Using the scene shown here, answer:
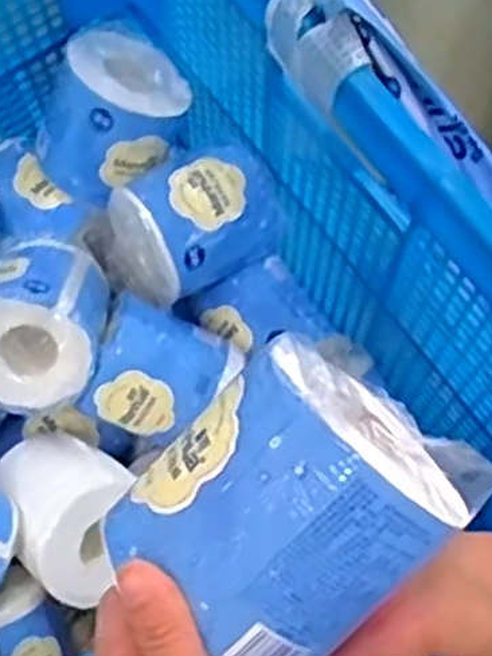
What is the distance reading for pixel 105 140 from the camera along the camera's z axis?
2.542 feet

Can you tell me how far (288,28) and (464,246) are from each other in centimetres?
17.2

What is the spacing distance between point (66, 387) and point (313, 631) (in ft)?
1.425

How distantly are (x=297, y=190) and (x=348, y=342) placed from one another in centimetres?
13.6

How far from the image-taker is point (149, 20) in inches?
31.22

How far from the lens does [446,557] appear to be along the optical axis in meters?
0.406

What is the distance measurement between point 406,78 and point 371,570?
0.358 metres

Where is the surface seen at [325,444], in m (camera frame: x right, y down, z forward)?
(0.027, 0.040, 0.321)

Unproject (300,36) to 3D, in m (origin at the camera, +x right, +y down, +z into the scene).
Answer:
(0.033, -0.176, 0.575)

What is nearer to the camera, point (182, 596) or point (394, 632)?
point (182, 596)

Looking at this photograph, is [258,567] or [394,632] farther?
[394,632]

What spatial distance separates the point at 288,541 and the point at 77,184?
542 mm

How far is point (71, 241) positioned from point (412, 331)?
311 mm

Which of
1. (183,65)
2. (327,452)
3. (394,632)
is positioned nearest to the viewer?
(327,452)

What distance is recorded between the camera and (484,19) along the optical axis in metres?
1.973

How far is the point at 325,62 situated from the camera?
571 mm

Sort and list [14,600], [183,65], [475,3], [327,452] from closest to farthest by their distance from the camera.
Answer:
[327,452], [14,600], [183,65], [475,3]

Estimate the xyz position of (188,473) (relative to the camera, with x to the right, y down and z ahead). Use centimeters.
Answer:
(-2.1, 5.4, 35.0)

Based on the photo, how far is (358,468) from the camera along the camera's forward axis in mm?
319

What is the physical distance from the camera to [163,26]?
78.6 centimetres

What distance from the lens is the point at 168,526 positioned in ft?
1.134

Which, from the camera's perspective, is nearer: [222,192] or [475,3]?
[222,192]

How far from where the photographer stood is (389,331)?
0.734 m
